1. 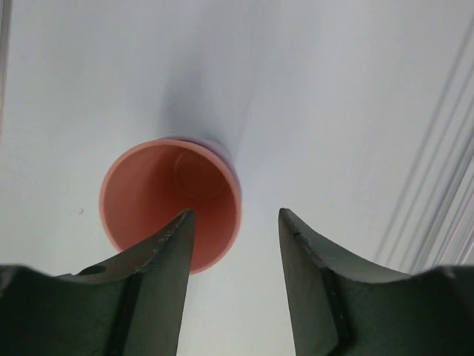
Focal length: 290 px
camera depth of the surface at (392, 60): 29.5 cm.
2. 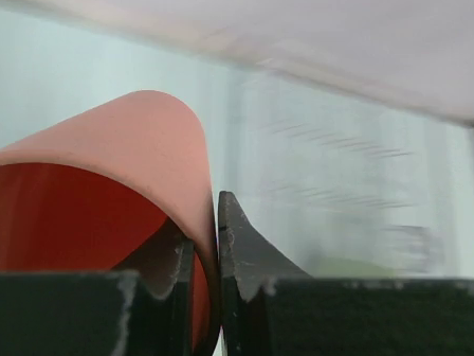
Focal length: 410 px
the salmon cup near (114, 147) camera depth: 10.7 cm.
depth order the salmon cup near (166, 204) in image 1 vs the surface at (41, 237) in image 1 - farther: The surface at (41, 237) in image 1.
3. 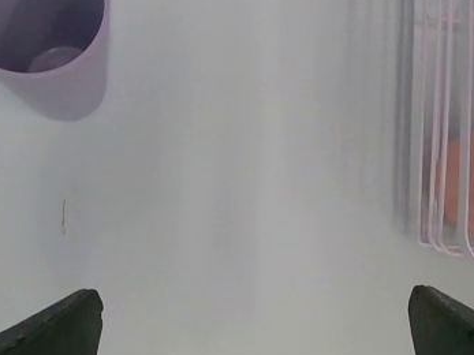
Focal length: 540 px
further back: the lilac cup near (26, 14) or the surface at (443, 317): The lilac cup near (26, 14).
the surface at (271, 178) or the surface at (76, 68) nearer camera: The surface at (76, 68).
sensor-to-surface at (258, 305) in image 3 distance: 40.8 cm.
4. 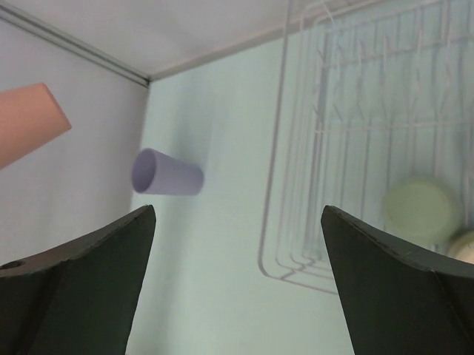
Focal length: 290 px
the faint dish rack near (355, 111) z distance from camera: 43.3 cm.
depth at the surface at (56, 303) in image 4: 7.2 cm.
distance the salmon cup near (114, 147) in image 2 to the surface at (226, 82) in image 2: 54.6 cm.
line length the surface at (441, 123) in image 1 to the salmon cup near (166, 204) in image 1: 29.9 cm.
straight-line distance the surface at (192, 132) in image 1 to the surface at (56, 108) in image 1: 15.1 cm.
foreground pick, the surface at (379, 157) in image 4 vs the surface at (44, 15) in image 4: The surface at (379, 157) in image 4.
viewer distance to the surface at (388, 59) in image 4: 41.5 cm.
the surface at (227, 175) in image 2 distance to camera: 60.2 cm.
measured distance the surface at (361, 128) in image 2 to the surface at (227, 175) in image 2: 30.5 cm.
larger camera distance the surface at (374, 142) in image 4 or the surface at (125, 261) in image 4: The surface at (374, 142) in image 4.
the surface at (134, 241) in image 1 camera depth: 20.0 cm.
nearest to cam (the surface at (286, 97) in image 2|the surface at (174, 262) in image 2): The surface at (174, 262) in image 2.
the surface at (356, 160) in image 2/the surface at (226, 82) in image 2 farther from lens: The surface at (356, 160) in image 2.
